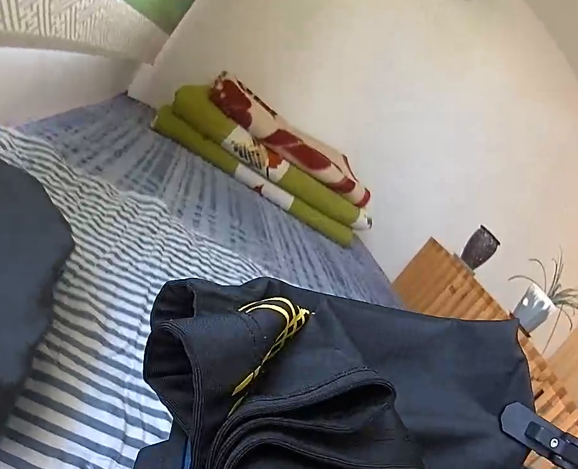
The z-distance from the camera to pixel (388, 128) is 5.8 ft.
The z-distance from the camera to pixel (366, 119) is 5.7 ft.
The z-distance from the camera to pixel (10, 271) is 0.7 ft.
The z-distance from the camera to pixel (427, 295) is 4.7 ft.
The z-distance from the camera to pixel (409, 303) is 4.9 ft.
The z-distance from the camera to pixel (386, 90) is 5.6 ft.
In this image, the depth of pixel (274, 149) is roughly 4.3 ft.
